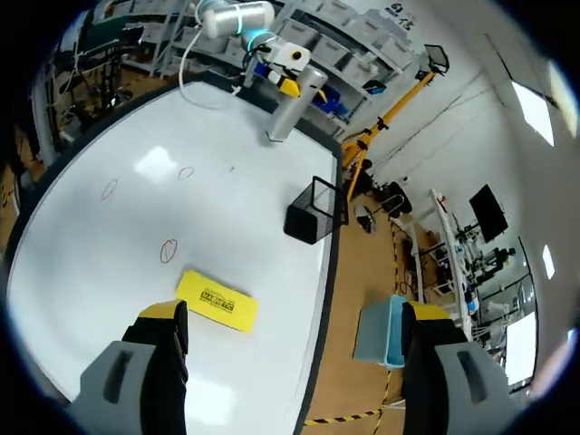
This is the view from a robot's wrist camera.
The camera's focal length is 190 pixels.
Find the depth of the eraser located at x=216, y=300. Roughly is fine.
21 cm
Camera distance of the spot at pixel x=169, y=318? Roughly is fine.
6 cm
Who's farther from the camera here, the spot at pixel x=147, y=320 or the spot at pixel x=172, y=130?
the spot at pixel x=172, y=130
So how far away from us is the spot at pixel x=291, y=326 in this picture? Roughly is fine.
28 cm
